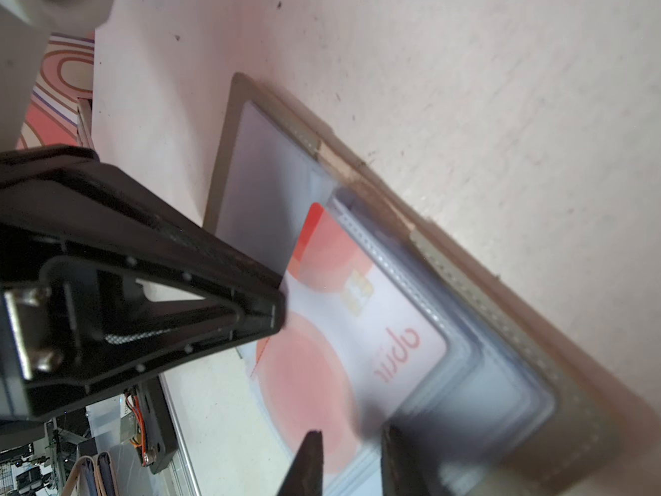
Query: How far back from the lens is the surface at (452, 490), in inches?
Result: 3.1 in
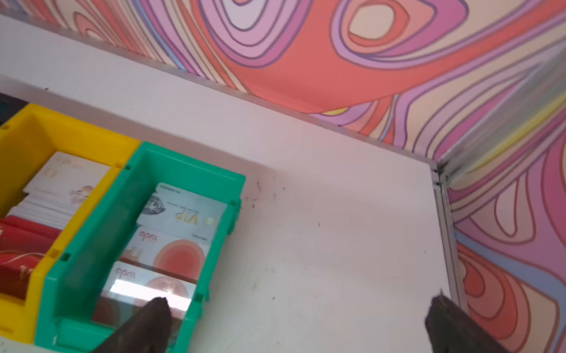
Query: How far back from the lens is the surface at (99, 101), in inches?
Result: 16.5 in
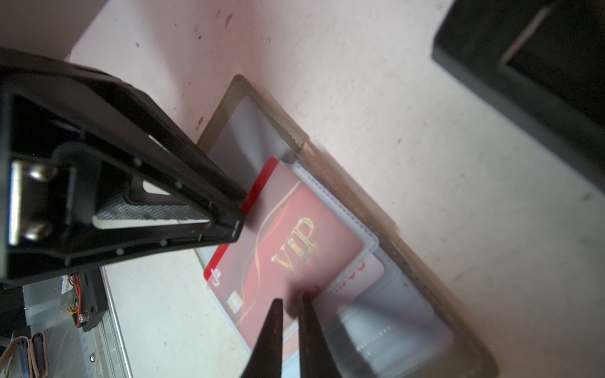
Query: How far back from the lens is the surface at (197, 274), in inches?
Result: 6.0 in
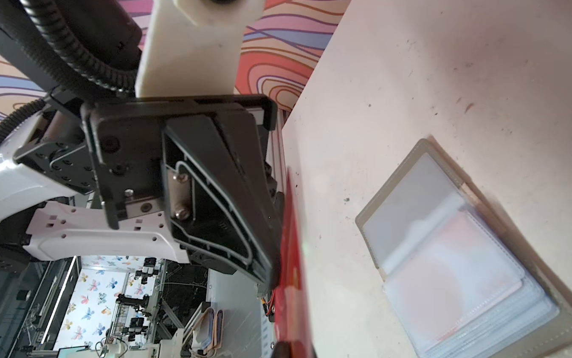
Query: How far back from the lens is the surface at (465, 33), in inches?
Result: 9.4 in
